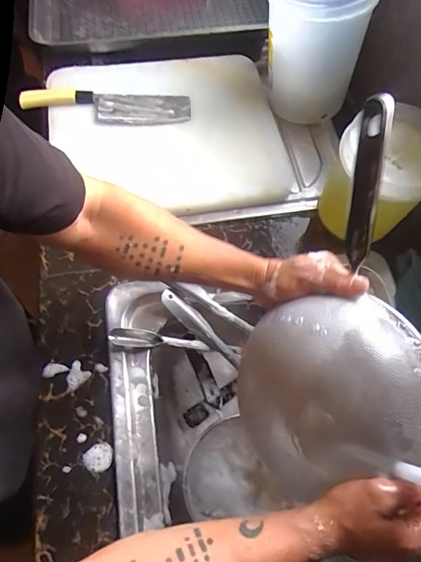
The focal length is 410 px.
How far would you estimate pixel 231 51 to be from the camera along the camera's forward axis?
808 mm

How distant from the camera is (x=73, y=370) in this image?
1.849ft

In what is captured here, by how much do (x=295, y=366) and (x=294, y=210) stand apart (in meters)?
0.332

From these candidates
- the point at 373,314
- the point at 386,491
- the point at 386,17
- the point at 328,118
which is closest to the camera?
the point at 386,491

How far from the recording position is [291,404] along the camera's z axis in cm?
44.3

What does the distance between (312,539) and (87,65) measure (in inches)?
32.84

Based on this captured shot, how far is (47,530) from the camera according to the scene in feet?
1.593

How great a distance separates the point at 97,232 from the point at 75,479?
307 millimetres

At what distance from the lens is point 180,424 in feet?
2.273

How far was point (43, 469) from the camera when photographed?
512 millimetres

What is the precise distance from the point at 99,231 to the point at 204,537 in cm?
30.8

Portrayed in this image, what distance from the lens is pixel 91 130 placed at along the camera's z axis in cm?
73.2

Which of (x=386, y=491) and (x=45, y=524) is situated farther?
(x=45, y=524)

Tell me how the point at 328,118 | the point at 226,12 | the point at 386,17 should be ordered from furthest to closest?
the point at 226,12
the point at 328,118
the point at 386,17

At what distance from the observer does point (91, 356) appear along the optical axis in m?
0.571

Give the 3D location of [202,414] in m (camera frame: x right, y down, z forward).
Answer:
(-0.014, 0.223, 0.685)

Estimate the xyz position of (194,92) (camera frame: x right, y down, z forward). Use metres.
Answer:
(-0.029, -0.345, 0.753)

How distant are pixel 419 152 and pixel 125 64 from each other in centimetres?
56.0

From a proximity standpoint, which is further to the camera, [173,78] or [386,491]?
[173,78]

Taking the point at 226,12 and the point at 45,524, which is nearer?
the point at 45,524

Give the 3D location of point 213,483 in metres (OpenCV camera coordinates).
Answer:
(0.004, 0.325, 0.662)

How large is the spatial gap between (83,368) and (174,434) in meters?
0.215

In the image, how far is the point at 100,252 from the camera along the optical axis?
1.463ft
